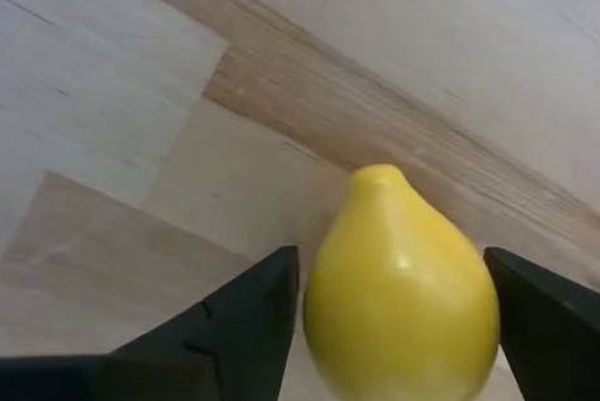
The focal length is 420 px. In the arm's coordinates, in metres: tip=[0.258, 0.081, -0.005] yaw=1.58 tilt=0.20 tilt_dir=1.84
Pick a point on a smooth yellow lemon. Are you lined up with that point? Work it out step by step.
Smooth yellow lemon: at (402, 301)
Going straight down, the gripper lands at: (402, 265)
Gap right in the image ≈ -0.009 m
Gap up in the image ≈ 0.008 m (measured in the arm's xy plane; from this camera angle, the point appears below the landing spot)
Image right, in the arm's axes = (cos(yaw), sin(yaw)) = (cos(1.58), sin(1.58)) = (-0.009, 1.000)
Image up, in the arm's axes = (-sin(yaw), cos(yaw)) = (-1.000, -0.009)
Move = gap right × image right + gap up × image up = -0.009 × (-0.009, 1.000) + 0.008 × (-1.000, -0.009) = (-0.008, -0.009) m
Goal = tip + move = (0.258, 0.081) + (-0.008, -0.009) = (0.250, 0.072) m
Distance to move = √((-0.008)² + (-0.009)²) = 0.012 m
Lined up (within 0.02 m)? 0.012 < 0.02, so yes
